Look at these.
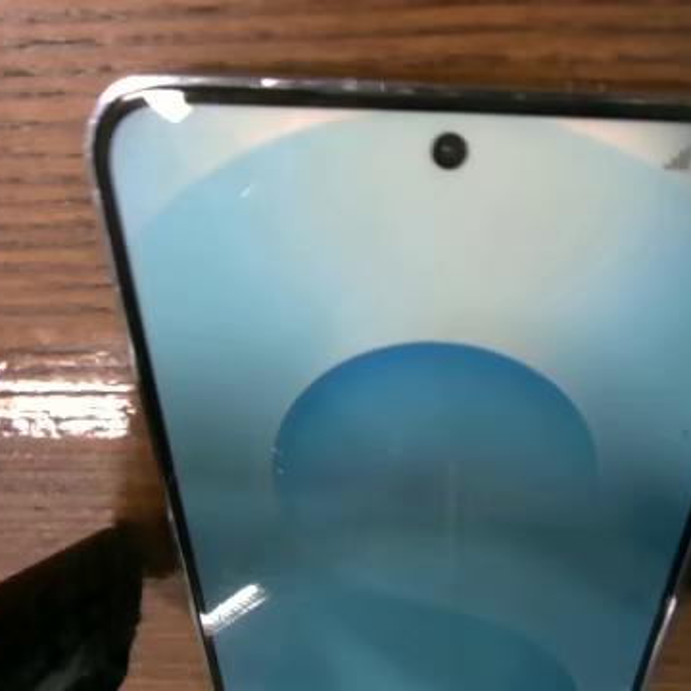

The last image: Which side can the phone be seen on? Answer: right
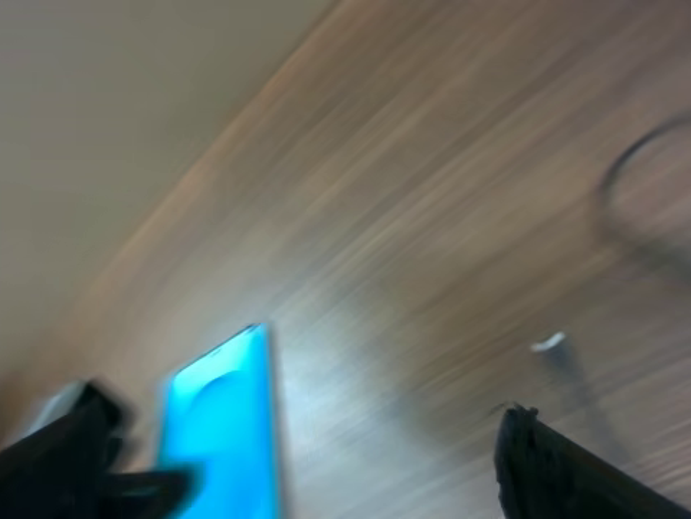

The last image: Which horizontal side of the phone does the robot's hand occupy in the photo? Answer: right
